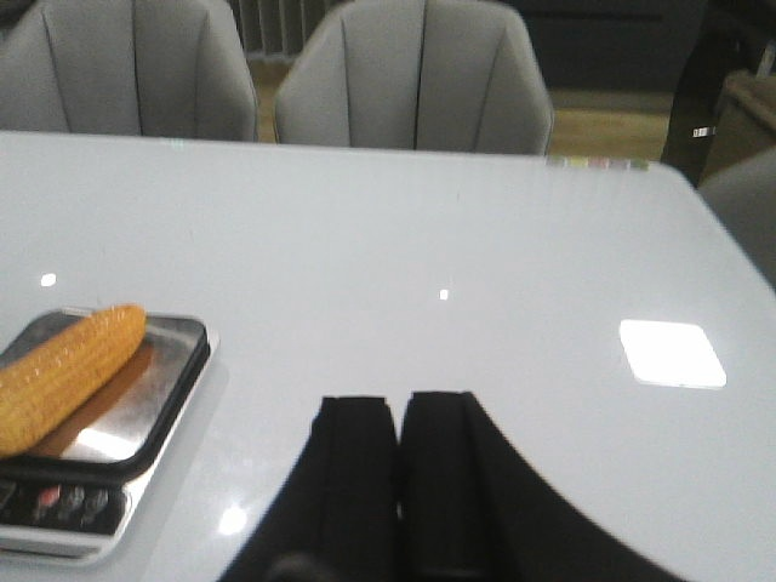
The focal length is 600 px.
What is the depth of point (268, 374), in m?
0.478
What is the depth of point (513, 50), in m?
1.013
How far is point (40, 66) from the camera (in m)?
1.078
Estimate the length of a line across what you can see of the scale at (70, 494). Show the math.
Physical size ~ 18.8 cm
Edge pixels: (31, 558), (153, 315)
Size in pixels = sqrt((153 - 31)**2 + (558 - 315)**2) = 272 px
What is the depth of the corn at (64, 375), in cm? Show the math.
Physical size ~ 4.5 cm
Edge pixels: (40, 345), (85, 400)
Size in pixels = sqrt((85 - 40)**2 + (400 - 345)**2) = 71 px
Depth = focal length * physical size / size in pixels = 600 * 4.5 / 71 = 38.0 cm
